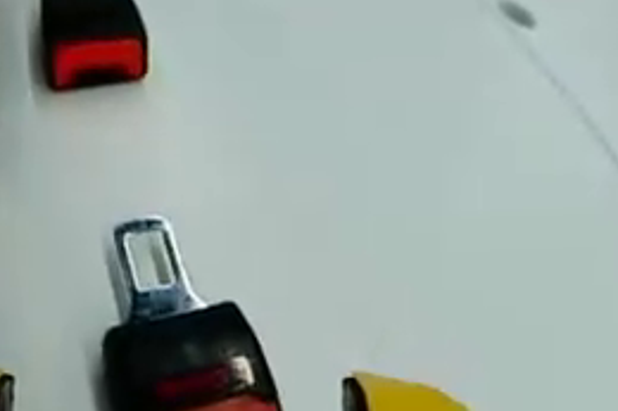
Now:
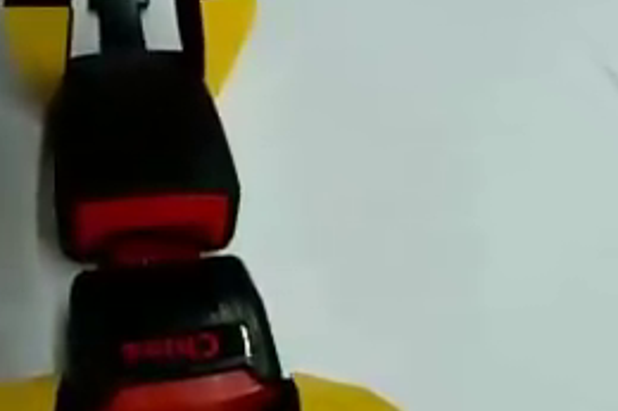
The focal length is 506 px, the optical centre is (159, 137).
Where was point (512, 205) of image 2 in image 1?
[356, 62]
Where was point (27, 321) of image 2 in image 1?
[22, 123]
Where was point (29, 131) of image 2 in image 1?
[17, 29]
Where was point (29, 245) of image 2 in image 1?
[22, 86]
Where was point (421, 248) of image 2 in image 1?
[279, 81]
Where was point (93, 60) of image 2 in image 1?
out of view
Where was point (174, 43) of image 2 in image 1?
out of view
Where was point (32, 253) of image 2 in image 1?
[23, 89]
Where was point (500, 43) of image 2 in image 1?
out of view
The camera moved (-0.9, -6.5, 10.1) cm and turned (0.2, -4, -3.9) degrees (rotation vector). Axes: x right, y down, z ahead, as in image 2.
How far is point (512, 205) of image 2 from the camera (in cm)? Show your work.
Same point in image 1: (356, 62)
Lens distortion: too large to triangulate
Depth by eye: about 17.6 cm
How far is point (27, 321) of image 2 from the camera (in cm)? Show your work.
Same point in image 1: (22, 123)
Lens distortion: too large to triangulate
Depth by eye: about 13.9 cm
